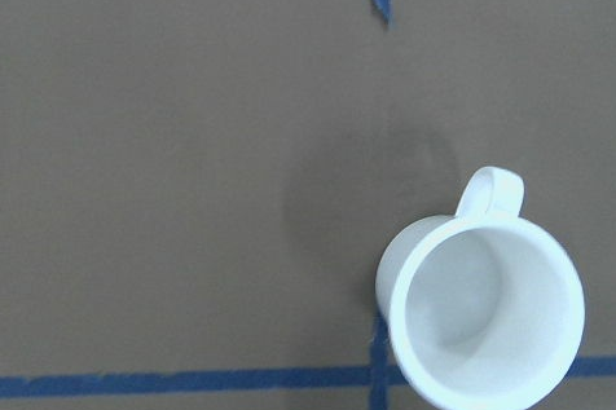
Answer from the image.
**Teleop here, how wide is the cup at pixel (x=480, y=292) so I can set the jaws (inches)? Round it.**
About 3 in across.

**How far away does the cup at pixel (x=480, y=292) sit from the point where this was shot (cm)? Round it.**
Maybe 30 cm.

